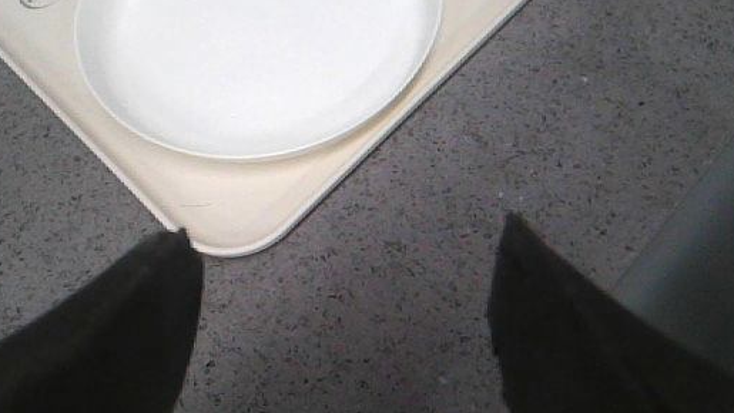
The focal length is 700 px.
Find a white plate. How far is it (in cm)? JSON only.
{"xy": [261, 14], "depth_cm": 36.5}
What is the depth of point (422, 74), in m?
0.338
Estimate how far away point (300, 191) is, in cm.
31.3
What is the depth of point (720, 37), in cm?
33.9
